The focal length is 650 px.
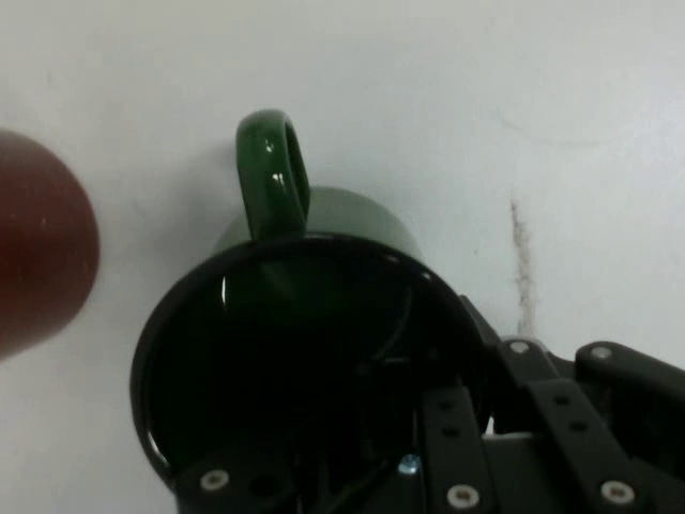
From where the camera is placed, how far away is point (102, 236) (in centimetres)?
26.5

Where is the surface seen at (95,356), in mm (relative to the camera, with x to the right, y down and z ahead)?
(-104, 42, 274)

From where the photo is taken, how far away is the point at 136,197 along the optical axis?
26.3 centimetres

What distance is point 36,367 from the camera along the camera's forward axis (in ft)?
0.905

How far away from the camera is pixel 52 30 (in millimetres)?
253

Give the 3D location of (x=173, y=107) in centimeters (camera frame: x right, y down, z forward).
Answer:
(-6.6, -5.9, 25.6)

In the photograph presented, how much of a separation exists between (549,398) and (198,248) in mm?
176

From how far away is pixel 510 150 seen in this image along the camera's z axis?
0.256 metres

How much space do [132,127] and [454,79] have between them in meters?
0.128

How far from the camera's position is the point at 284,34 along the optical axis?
251 millimetres

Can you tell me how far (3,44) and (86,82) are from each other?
1.37 inches

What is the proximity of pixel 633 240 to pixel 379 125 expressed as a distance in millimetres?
111

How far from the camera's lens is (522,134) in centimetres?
25.4

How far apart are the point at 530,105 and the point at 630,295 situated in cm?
8.6

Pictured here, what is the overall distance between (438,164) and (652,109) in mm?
84

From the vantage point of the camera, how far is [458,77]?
252 mm

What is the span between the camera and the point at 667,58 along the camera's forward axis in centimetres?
24.8

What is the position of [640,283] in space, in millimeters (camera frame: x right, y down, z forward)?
(119, 11, 262)
